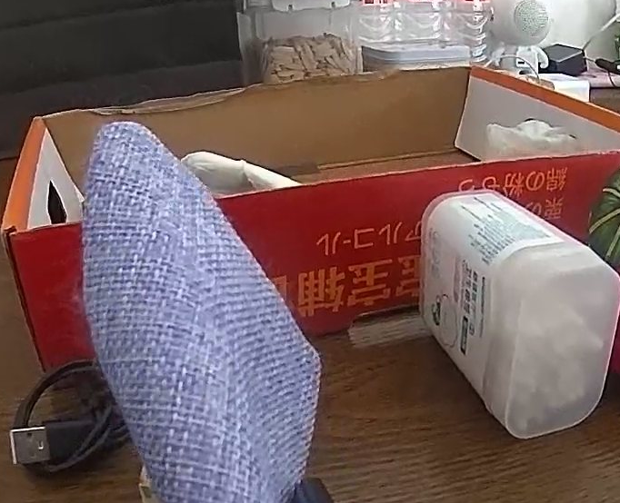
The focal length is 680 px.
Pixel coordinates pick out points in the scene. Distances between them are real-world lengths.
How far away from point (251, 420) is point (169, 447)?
1.5 centimetres

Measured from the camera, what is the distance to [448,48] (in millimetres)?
690

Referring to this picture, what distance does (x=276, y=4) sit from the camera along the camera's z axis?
0.62 metres

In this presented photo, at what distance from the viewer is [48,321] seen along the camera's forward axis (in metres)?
0.25

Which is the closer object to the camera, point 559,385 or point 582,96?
point 559,385

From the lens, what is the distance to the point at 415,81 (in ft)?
1.65

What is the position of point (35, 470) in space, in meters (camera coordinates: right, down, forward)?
(-0.095, 0.076, 0.215)

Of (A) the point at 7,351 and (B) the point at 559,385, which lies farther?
(A) the point at 7,351

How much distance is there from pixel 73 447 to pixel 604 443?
18.9cm

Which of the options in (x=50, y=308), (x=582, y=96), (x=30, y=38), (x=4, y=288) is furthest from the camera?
(x=582, y=96)

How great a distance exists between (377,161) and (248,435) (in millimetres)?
427

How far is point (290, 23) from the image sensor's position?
25.51 inches

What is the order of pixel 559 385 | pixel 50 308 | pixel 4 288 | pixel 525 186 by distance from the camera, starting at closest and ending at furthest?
1. pixel 559 385
2. pixel 50 308
3. pixel 525 186
4. pixel 4 288

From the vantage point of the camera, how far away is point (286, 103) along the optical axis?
47.8cm

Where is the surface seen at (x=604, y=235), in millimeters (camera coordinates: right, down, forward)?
(148, -11, 320)

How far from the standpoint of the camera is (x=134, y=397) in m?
0.10

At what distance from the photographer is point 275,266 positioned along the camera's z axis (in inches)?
10.56

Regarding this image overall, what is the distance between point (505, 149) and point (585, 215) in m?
0.08

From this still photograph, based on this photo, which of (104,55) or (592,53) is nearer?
(104,55)

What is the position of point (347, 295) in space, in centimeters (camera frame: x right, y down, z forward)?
(1.6, 1.8, 28.6)

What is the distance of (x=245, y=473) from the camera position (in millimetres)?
101

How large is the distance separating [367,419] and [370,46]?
0.54 m

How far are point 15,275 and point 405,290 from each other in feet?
0.53
